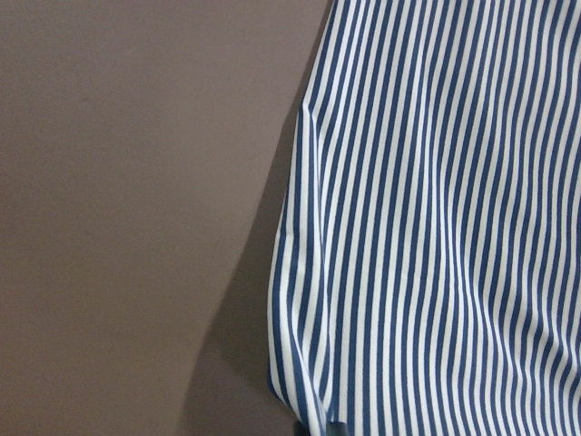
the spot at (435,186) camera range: 22 cm.
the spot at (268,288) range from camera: 21 cm.
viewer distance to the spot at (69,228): 21 cm.
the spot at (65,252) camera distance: 21 cm.
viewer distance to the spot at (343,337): 21 cm.
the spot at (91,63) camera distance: 21 cm.
